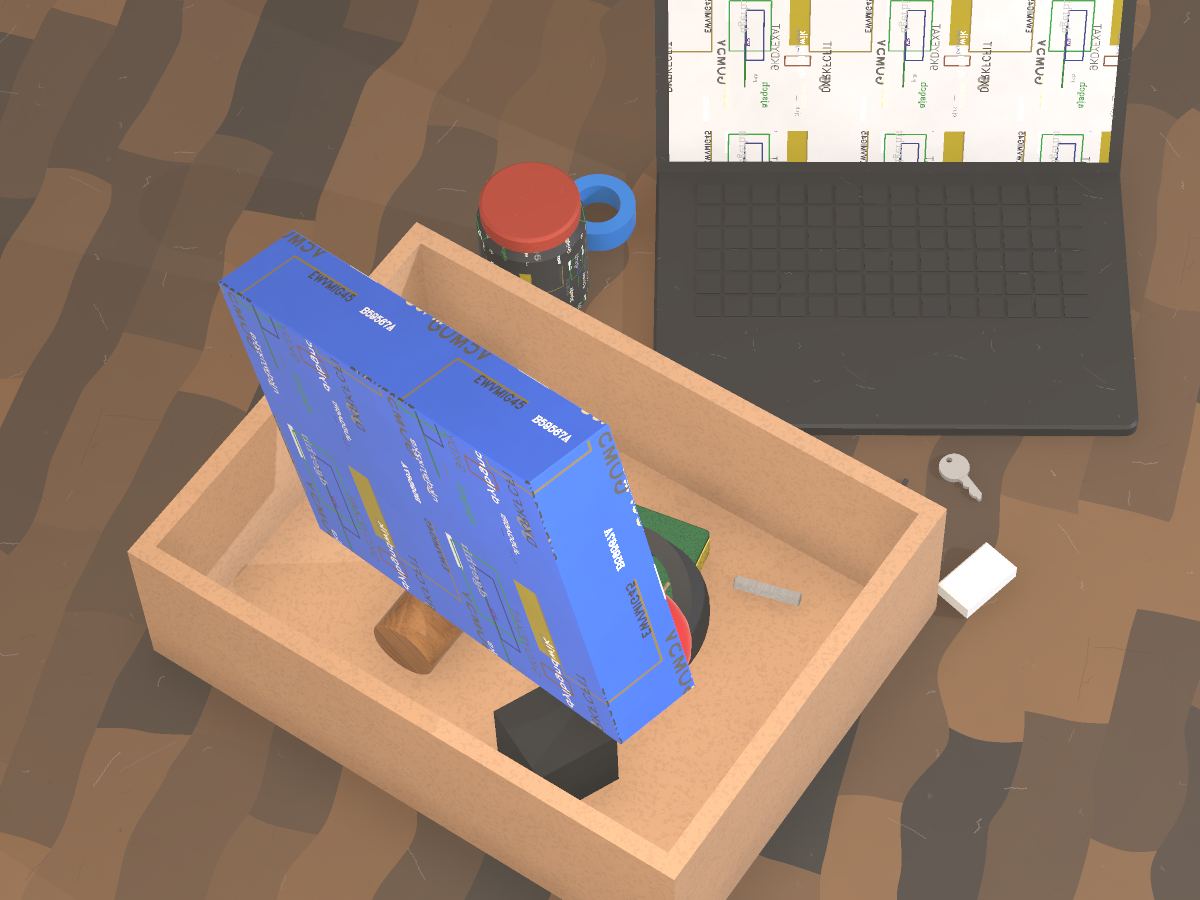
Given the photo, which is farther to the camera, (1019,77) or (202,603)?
(1019,77)

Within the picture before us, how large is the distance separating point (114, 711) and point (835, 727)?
455 mm

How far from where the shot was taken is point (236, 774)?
213.4cm

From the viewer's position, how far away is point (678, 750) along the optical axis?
83.90 inches

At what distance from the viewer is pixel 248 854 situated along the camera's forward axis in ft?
6.899

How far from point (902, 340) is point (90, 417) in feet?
1.787

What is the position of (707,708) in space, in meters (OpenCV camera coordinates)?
(0.067, 0.162, 2.147)

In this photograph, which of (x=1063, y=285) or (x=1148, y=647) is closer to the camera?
(x=1148, y=647)

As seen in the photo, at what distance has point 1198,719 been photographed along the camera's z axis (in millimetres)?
2137

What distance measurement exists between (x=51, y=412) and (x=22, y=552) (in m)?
0.110

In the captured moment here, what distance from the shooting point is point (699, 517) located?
2225 mm

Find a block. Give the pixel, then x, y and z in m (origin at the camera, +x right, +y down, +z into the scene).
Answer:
(976, 580), at (0.240, 0.083, 2.181)

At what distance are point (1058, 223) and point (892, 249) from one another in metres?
0.116

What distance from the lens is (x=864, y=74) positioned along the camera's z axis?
91.08 inches

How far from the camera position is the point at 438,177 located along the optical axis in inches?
94.01

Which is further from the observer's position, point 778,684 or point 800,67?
point 800,67

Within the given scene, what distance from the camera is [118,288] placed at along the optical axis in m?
2.342

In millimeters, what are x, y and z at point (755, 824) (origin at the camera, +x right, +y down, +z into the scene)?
(93, 225, 2052)

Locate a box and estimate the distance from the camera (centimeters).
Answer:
[462, 482], 188.2 centimeters
